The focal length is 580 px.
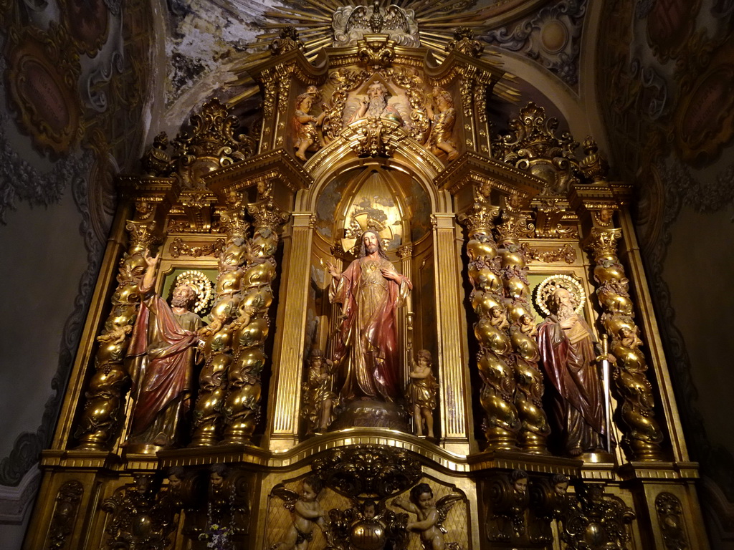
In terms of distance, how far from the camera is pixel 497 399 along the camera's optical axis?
6.28m

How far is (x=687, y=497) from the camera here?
606cm

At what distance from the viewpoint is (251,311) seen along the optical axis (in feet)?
22.4

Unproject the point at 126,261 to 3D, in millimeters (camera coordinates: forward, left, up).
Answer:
(7648, 3171, 184)

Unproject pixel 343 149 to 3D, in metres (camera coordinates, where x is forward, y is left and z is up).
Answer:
(8.66, 0.35, 1.88)

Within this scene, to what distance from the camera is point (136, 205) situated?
810 centimetres

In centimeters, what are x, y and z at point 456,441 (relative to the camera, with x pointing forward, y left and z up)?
(627, -97, -180)

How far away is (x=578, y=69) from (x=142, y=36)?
721 centimetres

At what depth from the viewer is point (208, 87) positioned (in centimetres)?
1026

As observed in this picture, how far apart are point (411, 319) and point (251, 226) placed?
8.22 ft

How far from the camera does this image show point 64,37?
7066 millimetres

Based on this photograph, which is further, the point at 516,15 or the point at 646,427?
the point at 516,15

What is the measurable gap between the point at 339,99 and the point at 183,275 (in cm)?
373

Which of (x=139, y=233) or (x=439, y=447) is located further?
(x=139, y=233)

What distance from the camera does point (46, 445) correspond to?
634cm

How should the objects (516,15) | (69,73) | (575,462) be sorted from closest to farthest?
(575,462)
(69,73)
(516,15)

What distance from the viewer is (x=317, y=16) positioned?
34.9ft

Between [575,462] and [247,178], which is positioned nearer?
[575,462]

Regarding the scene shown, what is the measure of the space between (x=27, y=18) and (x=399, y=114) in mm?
5105

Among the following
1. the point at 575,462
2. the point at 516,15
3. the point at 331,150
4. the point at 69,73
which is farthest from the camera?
the point at 516,15

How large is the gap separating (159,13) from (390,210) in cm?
522

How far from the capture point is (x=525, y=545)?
5570mm

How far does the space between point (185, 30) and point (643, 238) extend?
821 centimetres
